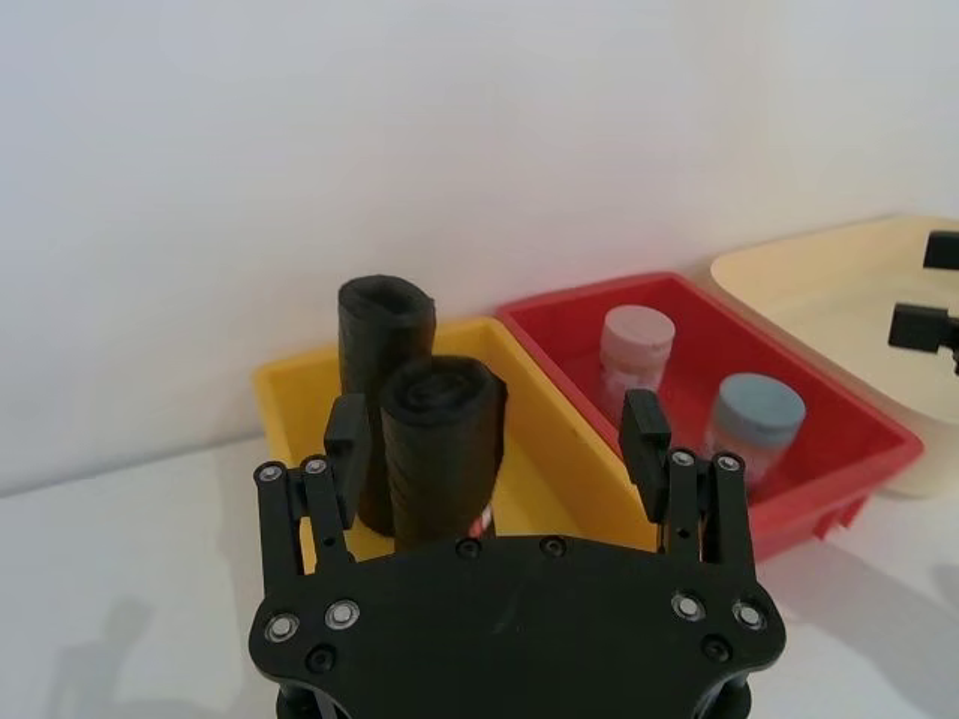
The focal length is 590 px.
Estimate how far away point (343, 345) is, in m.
0.30
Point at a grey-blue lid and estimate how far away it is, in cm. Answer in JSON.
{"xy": [760, 411], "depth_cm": 36.2}
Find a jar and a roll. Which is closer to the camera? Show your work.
Jar: at (637, 333), depth ≈ 43.5 cm
Roll: at (444, 403), depth ≈ 22.5 cm
Comparison: 22.5 < 43.5
Answer: roll
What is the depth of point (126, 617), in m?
0.32
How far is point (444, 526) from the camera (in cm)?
25.1
